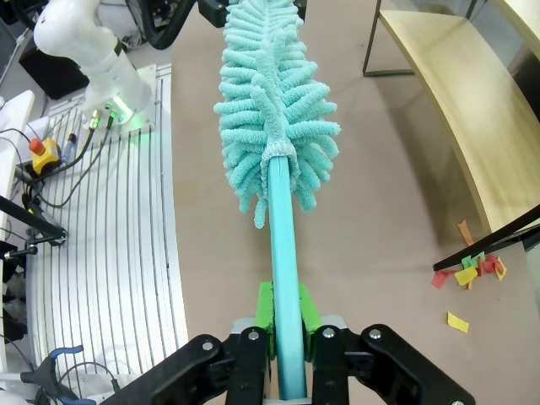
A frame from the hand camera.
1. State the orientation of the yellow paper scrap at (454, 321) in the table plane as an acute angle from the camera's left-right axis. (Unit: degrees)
33
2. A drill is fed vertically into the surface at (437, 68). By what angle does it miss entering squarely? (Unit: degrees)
1
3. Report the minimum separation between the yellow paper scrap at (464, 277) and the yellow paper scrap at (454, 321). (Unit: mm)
47
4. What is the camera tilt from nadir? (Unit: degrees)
22
